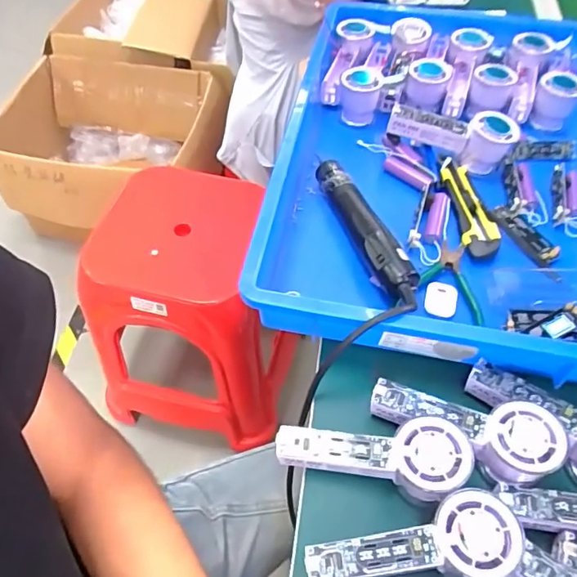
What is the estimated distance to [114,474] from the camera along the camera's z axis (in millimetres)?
367

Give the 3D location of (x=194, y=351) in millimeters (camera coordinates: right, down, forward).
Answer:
(-281, 190, 1503)

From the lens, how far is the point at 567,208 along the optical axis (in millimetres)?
572

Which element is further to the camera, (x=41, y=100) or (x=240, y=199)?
(x=41, y=100)

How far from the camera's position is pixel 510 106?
2.192 ft

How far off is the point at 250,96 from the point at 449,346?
0.937 meters

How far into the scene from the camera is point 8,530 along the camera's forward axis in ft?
0.826

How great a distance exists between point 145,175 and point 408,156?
22.61 inches

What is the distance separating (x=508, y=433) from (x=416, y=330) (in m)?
0.106

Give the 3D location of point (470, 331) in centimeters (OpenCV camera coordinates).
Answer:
(15.4, 3.6, 42.3)

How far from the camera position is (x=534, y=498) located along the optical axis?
1.240 feet

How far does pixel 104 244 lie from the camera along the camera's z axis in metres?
0.884

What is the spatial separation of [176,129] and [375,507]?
1500mm

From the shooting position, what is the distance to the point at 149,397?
1.080 m

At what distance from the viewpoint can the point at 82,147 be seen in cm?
170.7

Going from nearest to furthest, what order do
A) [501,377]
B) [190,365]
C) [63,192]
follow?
[501,377] → [63,192] → [190,365]

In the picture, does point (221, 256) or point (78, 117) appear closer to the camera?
point (221, 256)

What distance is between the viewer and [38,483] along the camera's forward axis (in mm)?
289

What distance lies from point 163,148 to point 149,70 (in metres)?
0.244

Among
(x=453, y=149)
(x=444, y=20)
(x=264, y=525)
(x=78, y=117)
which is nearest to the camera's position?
(x=264, y=525)

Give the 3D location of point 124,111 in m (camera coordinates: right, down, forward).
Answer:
(-0.546, -0.590, 1.671)

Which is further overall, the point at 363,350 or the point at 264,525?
the point at 264,525

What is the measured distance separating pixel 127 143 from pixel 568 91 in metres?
1.332
